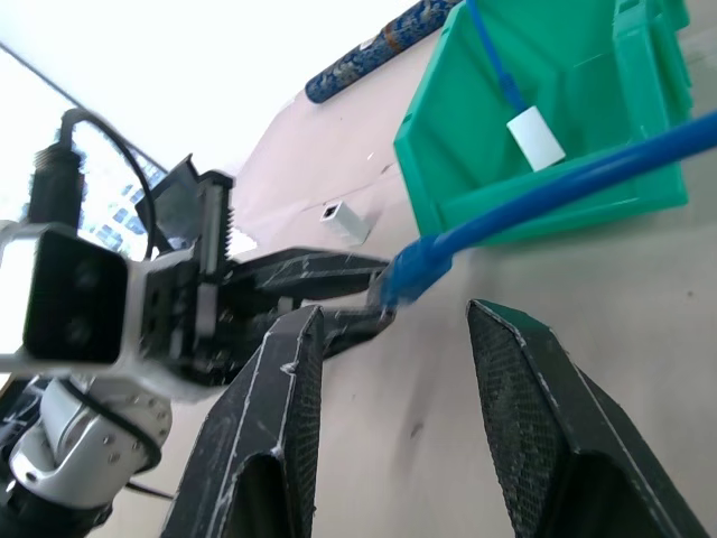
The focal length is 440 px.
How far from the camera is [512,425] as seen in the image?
75 millimetres

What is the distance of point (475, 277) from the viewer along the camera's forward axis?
0.806ft

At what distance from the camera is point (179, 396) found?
187 millimetres

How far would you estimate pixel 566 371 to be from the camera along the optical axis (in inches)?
2.66

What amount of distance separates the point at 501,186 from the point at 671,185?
6.8 cm

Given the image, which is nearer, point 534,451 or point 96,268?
point 534,451

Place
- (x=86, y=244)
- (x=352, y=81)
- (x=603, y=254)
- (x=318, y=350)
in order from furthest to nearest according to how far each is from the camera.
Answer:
(x=352, y=81)
(x=603, y=254)
(x=86, y=244)
(x=318, y=350)

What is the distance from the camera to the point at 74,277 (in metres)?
0.147

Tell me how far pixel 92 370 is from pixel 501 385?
143 mm

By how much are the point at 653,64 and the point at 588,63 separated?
0.133 metres

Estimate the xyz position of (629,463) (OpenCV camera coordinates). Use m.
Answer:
(0.036, 0.025, 0.057)

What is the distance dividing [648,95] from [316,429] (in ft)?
0.551

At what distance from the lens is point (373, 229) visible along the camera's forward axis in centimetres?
35.5

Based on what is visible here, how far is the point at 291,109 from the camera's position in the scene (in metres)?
0.803

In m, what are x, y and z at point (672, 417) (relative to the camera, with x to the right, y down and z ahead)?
(0.106, 0.049, 0.145)

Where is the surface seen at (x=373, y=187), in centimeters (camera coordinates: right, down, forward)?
(1.8, -7.4, 39.7)

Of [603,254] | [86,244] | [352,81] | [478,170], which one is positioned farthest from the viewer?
[352,81]

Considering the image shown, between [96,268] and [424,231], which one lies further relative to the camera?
[424,231]

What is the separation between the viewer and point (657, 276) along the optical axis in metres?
0.176

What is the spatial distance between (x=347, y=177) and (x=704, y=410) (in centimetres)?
36.2

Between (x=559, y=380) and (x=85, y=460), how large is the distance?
0.250 meters

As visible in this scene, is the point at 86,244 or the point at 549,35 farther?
the point at 549,35

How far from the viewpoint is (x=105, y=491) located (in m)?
0.238
